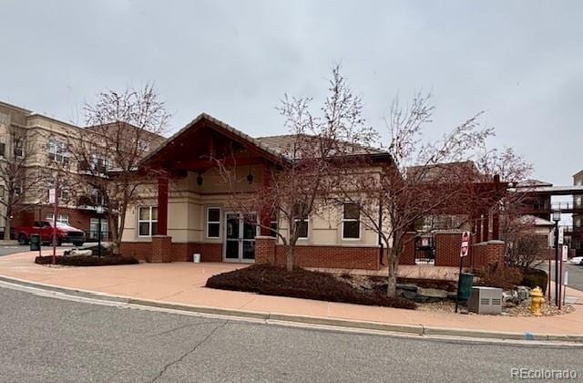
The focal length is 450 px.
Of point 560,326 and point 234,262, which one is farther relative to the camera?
point 234,262

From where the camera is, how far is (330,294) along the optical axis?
10883 mm

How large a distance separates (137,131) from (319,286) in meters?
11.7

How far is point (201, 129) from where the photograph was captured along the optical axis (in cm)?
1869

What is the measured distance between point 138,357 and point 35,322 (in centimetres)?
298

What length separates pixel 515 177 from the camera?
64.3 ft

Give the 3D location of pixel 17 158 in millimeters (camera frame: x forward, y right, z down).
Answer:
(42125, -25787, -3132)

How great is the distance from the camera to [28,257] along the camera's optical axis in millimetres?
20438

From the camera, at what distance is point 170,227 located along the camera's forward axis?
2080 cm

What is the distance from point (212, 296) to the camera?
1073 centimetres

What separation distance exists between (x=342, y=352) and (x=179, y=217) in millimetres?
15228

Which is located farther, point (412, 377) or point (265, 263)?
point (265, 263)

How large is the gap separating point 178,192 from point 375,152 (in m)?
9.93

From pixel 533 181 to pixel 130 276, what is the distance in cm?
1843

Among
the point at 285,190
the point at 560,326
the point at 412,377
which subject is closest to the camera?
the point at 412,377

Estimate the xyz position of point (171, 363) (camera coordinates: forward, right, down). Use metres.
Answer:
(5.66, -1.52, 2.17)

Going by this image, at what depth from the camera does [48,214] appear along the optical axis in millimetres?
44000

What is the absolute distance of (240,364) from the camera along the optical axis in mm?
5797

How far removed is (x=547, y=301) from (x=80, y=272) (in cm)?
1454

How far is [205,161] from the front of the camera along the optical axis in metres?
18.6

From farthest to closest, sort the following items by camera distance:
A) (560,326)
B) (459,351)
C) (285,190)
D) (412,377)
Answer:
(285,190)
(560,326)
(459,351)
(412,377)

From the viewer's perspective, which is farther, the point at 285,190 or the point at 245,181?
the point at 245,181

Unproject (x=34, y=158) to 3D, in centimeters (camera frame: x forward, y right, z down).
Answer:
(4316, -2484, -321)
